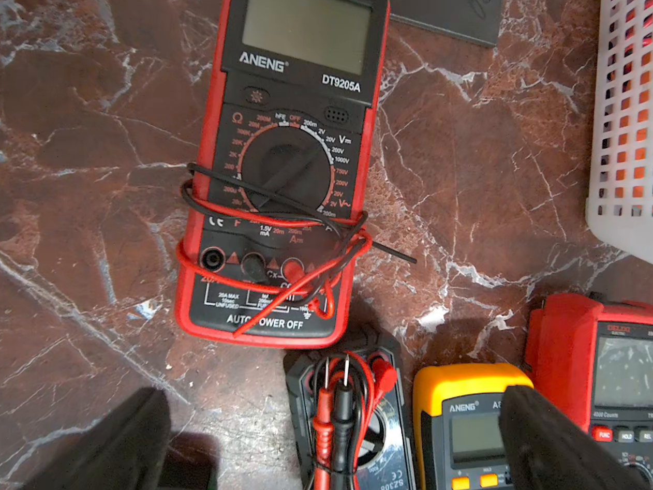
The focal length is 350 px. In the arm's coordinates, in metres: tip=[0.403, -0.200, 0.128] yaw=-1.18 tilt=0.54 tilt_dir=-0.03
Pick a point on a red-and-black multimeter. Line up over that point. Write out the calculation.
Red-and-black multimeter: pixel (306, 16)
Going straight down, the gripper lands at: (295, 319)
Gap right in the picture ~ 0.005 m
Gap up in the picture ~ 0.142 m
Picture right, in the arm's axes = (cos(yaw), sin(yaw)) = (cos(-1.18), sin(-1.18)) = (0.381, -0.925)
Picture up, in the arm's axes = (-sin(yaw), cos(yaw)) = (0.925, 0.381)
Move = gap right * picture right + gap up * picture up = 0.005 * (0.381, -0.925) + 0.142 * (0.925, 0.381) = (0.133, 0.049) m
Target = tip + move = (0.403, -0.200) + (0.133, 0.049) = (0.536, -0.151) m
Distance to move = sqrt(0.133**2 + 0.049**2) = 0.142 m
Already lined up (within 0.02 m)? 0.142 >= 0.02, so no
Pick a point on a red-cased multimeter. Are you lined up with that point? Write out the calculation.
Red-cased multimeter: pixel (606, 354)
Going straight down, the gripper lands at: (295, 319)
Gap right in the picture ~ 0.179 m
Gap up in the picture ~ -0.028 m
Picture right, in the arm's axes = (cos(yaw), sin(yaw)) = (cos(-1.18), sin(-1.18)) = (0.381, -0.925)
Picture up, in the arm's axes = (-sin(yaw), cos(yaw)) = (0.925, 0.381)
Move = gap right * picture right + gap up * picture up = 0.179 * (0.381, -0.925) + (-0.028) * (0.925, 0.381) = (0.042, -0.176) m
Target = tip + move = (0.403, -0.200) + (0.042, -0.176) = (0.445, -0.376) m
Distance to move = sqrt(0.042**2 + (-0.176)**2) = 0.181 m
Lined up (within 0.02 m)? 0.181 >= 0.02, so no
